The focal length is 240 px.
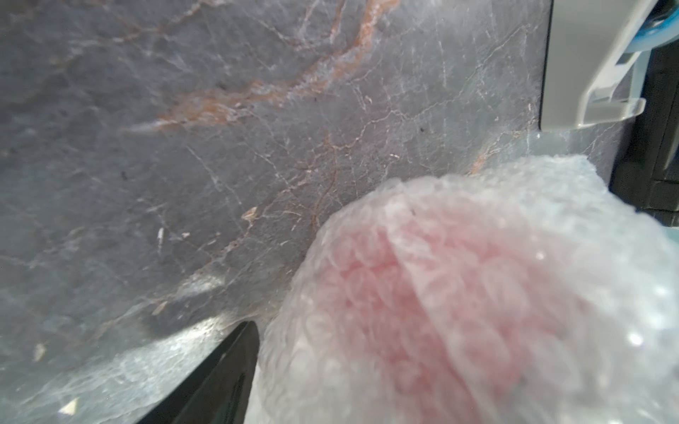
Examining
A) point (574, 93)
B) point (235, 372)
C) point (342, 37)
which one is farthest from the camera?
point (574, 93)

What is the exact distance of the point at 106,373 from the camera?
8.8cm

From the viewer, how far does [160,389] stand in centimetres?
9.8

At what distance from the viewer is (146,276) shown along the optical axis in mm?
87

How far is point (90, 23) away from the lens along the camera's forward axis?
0.07 m

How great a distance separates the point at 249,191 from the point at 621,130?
417 mm

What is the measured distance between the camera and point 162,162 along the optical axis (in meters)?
0.08

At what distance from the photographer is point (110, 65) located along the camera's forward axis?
0.232 feet

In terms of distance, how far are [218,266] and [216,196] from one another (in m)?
0.03

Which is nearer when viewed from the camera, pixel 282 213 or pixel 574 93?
pixel 282 213

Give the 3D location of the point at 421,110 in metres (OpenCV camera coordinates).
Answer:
(0.044, -0.050, 0.130)

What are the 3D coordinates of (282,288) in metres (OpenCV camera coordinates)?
(-0.028, 0.037, 0.114)

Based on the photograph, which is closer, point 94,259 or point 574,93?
point 94,259

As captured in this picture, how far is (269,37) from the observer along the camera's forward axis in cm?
8.8

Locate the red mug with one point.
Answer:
(440,300)

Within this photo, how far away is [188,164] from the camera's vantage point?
86mm

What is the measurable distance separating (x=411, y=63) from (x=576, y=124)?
0.15 metres

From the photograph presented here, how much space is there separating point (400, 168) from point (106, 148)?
121 mm
